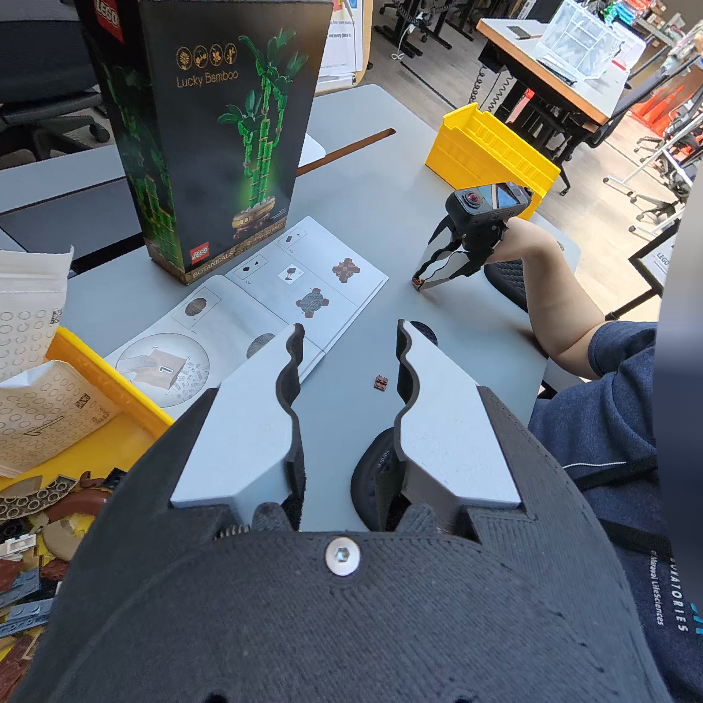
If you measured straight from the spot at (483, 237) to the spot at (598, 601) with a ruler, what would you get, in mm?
They're about 445 mm apart.
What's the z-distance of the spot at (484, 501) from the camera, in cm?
It's roughly 6.2 cm from the lens.
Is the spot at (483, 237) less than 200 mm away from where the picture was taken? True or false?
false
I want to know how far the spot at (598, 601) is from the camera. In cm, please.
The camera is 4.8 cm from the spot at (598, 601).
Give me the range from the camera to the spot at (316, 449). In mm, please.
Estimated at 341 mm.
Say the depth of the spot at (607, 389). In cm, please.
Maybe 38.1 cm.
